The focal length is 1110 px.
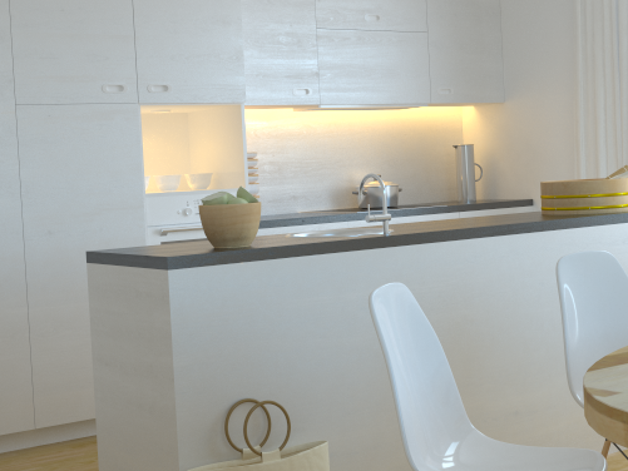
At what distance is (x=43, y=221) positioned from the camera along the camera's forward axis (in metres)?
4.95

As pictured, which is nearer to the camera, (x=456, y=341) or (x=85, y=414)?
(x=456, y=341)

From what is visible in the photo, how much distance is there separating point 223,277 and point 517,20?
3.91 meters

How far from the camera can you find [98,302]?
12.3ft

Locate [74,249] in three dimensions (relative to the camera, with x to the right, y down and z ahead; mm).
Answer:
(-1093, 65, 5042)

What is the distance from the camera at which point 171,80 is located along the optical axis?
209 inches

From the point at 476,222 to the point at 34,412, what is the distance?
7.05 feet

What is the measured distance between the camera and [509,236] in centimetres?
412

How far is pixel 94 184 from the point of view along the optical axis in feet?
16.7

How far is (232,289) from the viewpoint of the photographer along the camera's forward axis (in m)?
3.44

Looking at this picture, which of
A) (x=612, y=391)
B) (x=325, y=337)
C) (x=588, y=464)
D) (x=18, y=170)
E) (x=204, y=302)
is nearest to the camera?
(x=612, y=391)

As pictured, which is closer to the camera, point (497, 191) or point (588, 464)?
point (588, 464)

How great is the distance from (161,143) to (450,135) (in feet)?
6.84

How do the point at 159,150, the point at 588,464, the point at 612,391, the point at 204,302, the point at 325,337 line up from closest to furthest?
1. the point at 612,391
2. the point at 588,464
3. the point at 204,302
4. the point at 325,337
5. the point at 159,150

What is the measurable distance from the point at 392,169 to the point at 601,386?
4714 millimetres

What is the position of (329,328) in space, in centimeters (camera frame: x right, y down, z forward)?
(5, 31, 365)

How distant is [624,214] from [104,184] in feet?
7.59

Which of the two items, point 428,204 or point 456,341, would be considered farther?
point 428,204

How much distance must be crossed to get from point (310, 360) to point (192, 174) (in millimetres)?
2300

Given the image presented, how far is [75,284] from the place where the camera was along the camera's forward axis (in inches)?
199

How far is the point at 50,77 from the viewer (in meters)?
4.96

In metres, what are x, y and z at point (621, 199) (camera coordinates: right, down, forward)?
(1.27, -0.15, 4.60)

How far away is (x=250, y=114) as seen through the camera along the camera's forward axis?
6.26m
